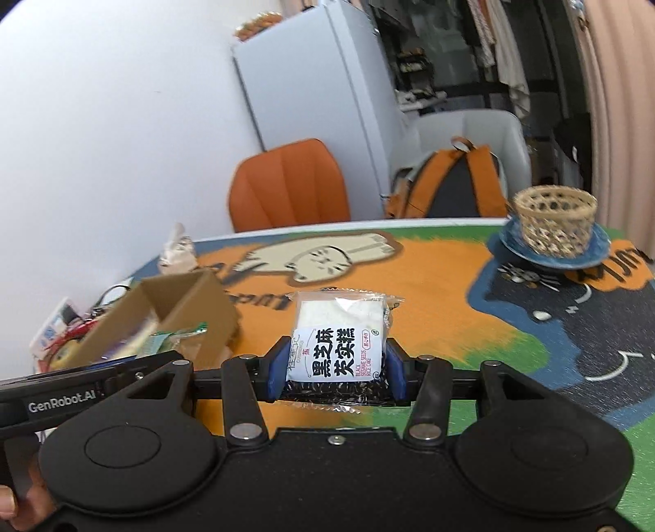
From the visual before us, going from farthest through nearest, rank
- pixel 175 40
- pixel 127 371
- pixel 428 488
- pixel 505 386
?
pixel 175 40, pixel 127 371, pixel 505 386, pixel 428 488

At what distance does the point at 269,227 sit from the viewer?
1.210 metres

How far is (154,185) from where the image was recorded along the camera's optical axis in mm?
875

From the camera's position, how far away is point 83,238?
0.666m

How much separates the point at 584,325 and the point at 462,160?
63.0 centimetres

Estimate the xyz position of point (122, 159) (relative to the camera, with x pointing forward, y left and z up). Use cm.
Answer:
(75.8, 68.4, 35.4)

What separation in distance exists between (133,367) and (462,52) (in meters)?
3.428

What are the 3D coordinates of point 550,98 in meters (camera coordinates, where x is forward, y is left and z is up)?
(2.070, -2.080, 1.671)

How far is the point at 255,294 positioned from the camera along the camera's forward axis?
47.1 centimetres

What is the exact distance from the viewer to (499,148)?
0.703 metres

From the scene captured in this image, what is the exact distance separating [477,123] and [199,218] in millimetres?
999

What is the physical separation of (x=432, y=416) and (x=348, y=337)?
0.073m

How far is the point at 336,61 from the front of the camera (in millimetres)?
950

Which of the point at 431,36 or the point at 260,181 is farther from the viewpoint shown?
the point at 431,36

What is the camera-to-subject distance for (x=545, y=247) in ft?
1.011

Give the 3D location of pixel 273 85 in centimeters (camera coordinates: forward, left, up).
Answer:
(108.7, 25.9, 76.7)

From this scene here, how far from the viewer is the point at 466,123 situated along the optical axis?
2.644 ft

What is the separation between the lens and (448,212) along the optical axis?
0.724 metres

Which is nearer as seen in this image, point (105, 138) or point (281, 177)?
point (105, 138)

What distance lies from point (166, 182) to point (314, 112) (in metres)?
0.621

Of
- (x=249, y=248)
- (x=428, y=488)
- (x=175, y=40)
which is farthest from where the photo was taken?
(x=175, y=40)

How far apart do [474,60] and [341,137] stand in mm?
2414

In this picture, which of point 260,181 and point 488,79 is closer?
point 260,181
